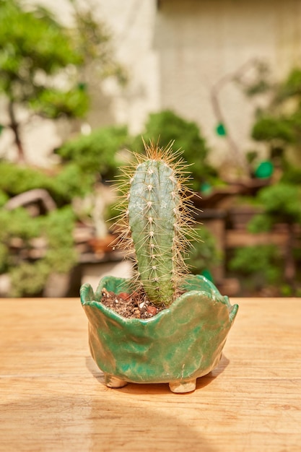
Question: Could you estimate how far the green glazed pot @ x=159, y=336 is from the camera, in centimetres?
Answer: approx. 42.1 centimetres

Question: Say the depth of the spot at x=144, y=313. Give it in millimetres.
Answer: approx. 444 millimetres

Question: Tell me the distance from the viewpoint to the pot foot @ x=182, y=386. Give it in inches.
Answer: approx. 17.3 inches

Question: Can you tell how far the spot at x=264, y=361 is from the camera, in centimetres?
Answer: approx. 49.5 centimetres

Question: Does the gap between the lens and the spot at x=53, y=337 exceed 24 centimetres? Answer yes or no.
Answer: yes

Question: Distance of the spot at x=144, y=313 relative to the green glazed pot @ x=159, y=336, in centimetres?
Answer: approx. 2.7 centimetres

